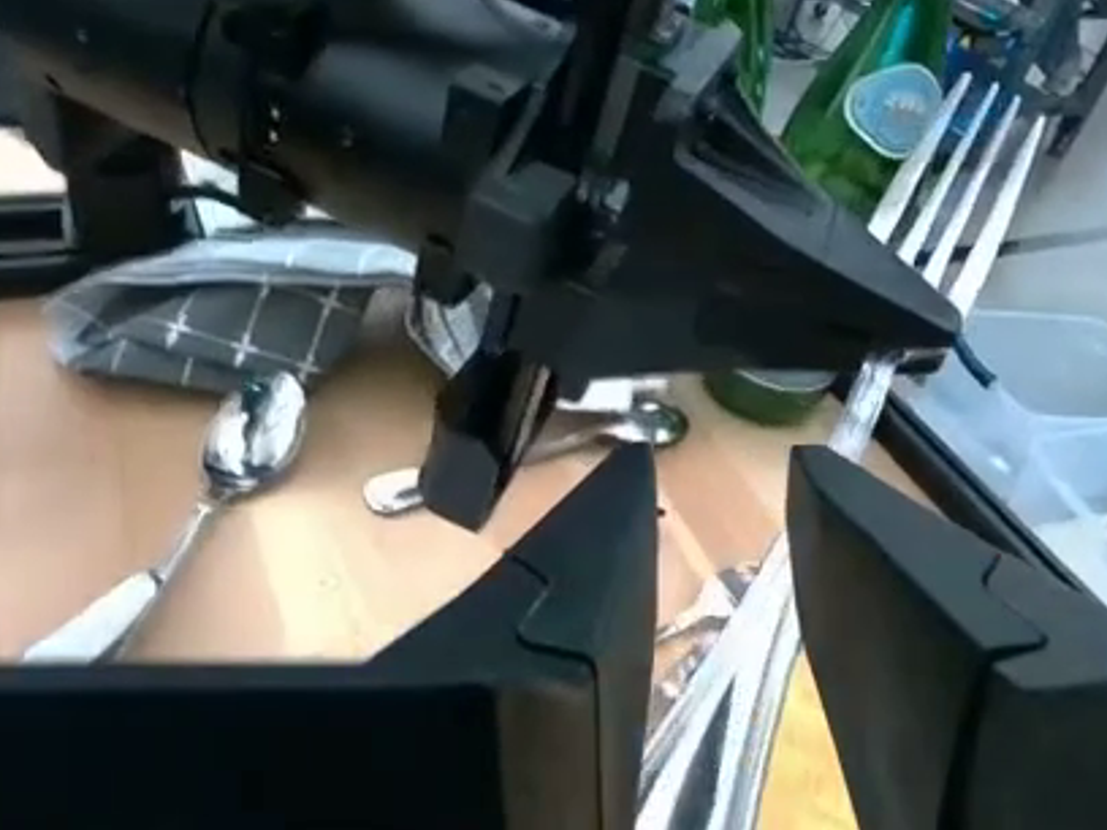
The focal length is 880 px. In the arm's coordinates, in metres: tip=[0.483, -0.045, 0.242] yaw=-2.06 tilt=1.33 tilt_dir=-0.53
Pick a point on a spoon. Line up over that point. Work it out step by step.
Spoon: at (256, 427)
Going straight down, the gripper lands: below the picture
Error right in the picture ≈ -0.145 m
Error up in the picture ≈ 0.233 m
Picture right, in the arm's axes = (cos(yaw), sin(yaw)) = (cos(-2.06), sin(-2.06)) = (-0.470, -0.883)
Picture up, in the arm's axes = (-sin(yaw), cos(yaw)) = (0.883, -0.470)
Move = error right · picture right + error up · picture up = -0.145 · (-0.470, -0.883) + 0.233 · (0.883, -0.470) = (0.274, 0.019) m
New position = tip + move = (0.483, -0.045) + (0.274, 0.019) = (0.757, -0.026) m
Distance to move = √(0.274² + 0.019²) = 0.275 m
Lined up before the move (within 0.02 m)? 0.275 ≥ 0.02, so no
